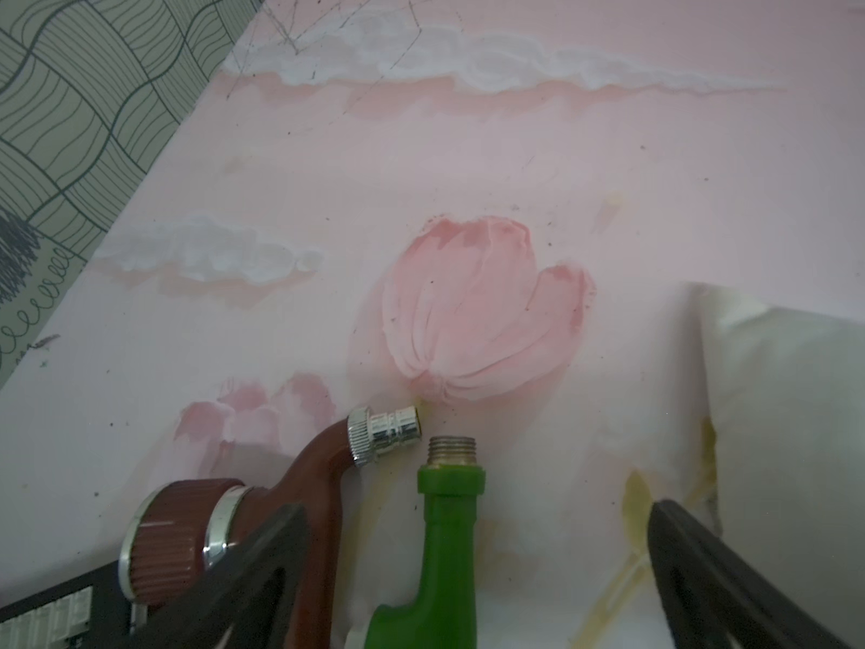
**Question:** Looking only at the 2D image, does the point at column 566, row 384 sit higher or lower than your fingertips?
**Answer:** higher

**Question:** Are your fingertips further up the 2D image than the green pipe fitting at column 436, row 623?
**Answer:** yes

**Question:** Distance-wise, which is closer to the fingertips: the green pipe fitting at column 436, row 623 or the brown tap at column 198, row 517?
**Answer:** green pipe fitting

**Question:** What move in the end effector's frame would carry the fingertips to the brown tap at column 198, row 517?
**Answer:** left: 9.9 cm, then down: 2.9 cm, then forward: 2.2 cm

